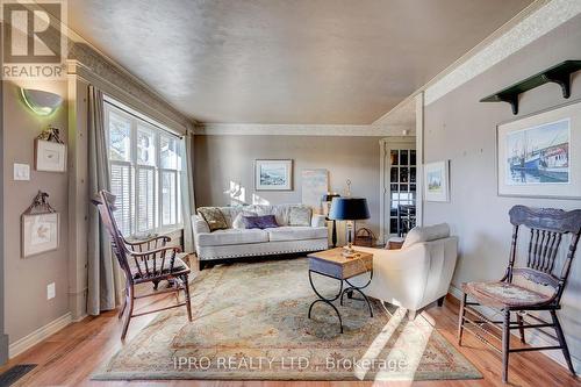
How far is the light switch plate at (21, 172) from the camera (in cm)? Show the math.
Edge pixels: (21, 163), (21, 180)
Physical size: about 13.6 cm
Size in pixels = 180 - 163 = 17 px
Focal length: about 280 px
Depth = focal length * physical size / size in pixels = 280 * 13.6 / 17 = 224.0 cm
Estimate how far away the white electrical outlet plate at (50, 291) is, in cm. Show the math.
Edge pixels: (51, 282), (51, 299)
Physical size: about 14.1 cm
Size in pixels = 299 - 282 = 17 px
Depth = focal length * physical size / size in pixels = 280 * 14.1 / 17 = 232.2 cm
